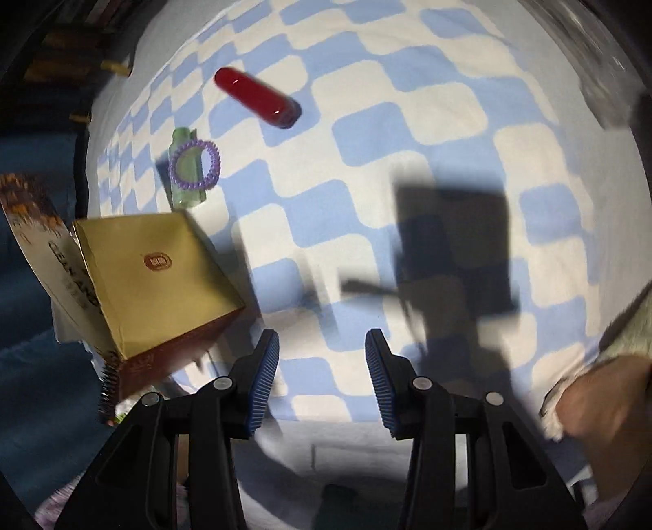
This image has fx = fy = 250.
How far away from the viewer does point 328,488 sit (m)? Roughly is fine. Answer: Approximately 0.30 metres.
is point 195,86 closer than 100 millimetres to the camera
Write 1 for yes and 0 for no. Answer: 0
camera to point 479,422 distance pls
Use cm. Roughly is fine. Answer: Somewhere near 6 centimetres.
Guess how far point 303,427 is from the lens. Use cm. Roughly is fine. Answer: Around 29 centimetres.
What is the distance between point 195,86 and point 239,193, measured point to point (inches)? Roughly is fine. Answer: The distance is about 8 inches.
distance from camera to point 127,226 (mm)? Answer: 192 millimetres from the camera.
